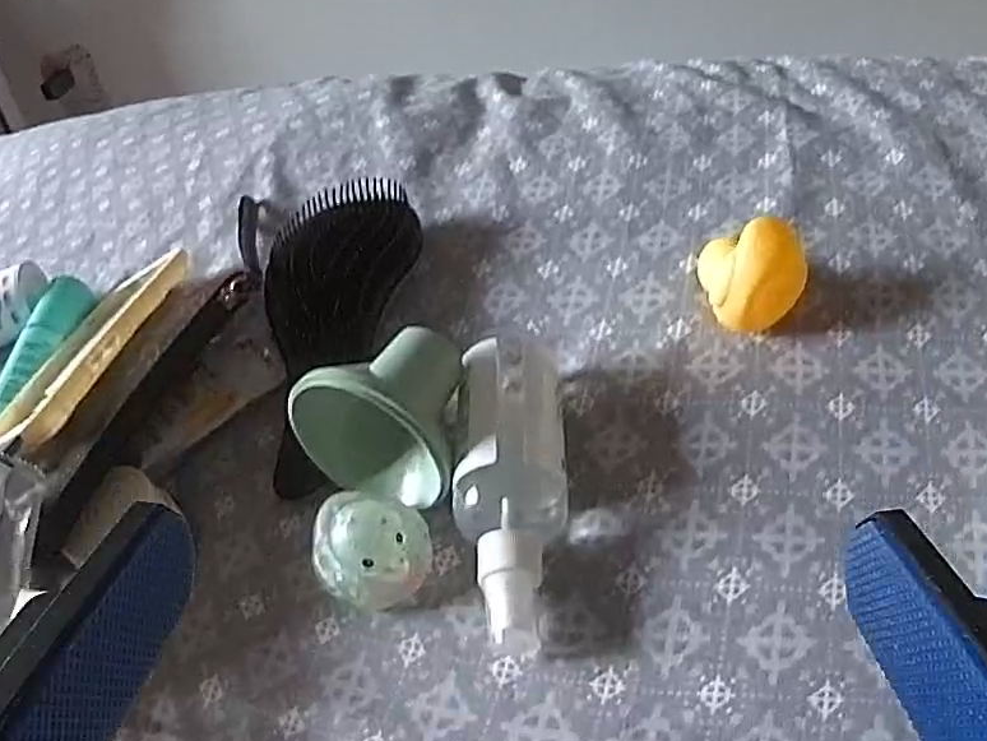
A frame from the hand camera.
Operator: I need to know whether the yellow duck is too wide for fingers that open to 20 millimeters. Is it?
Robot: yes
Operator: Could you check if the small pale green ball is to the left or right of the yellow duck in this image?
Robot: left
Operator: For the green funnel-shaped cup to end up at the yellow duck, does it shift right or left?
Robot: right
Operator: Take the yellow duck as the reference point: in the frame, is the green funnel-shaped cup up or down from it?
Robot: down
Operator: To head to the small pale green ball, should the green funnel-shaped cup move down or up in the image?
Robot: down
